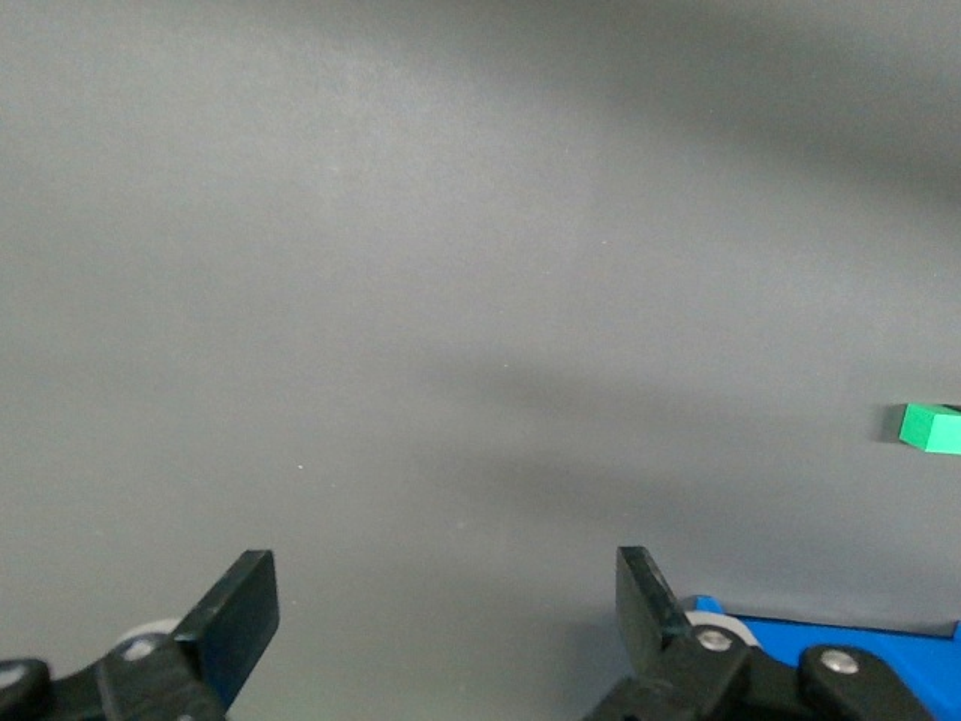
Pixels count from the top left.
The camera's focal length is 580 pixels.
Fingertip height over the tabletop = 36.1 cm
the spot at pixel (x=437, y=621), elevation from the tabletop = 0.0 cm
